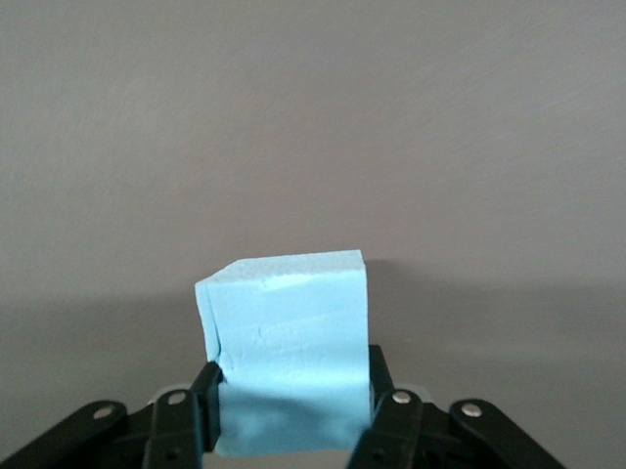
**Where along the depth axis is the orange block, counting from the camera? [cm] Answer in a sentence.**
This image doesn't seem to have an orange block in it.

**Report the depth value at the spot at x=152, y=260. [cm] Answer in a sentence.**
The distance between the camera and the spot at x=152, y=260 comes out to 21.8 centimeters.

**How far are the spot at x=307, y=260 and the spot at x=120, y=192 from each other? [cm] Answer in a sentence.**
The spot at x=307, y=260 and the spot at x=120, y=192 sit about 12.4 centimeters from each other.

